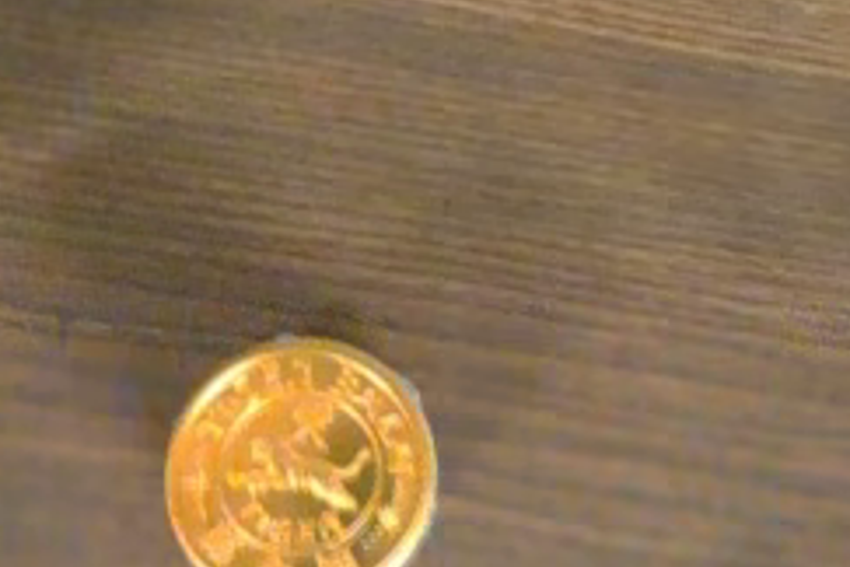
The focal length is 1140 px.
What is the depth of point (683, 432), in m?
0.230
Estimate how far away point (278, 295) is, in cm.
22.4
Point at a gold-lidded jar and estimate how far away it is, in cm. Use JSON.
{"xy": [302, 463], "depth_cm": 17.0}
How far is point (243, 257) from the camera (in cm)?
22.4
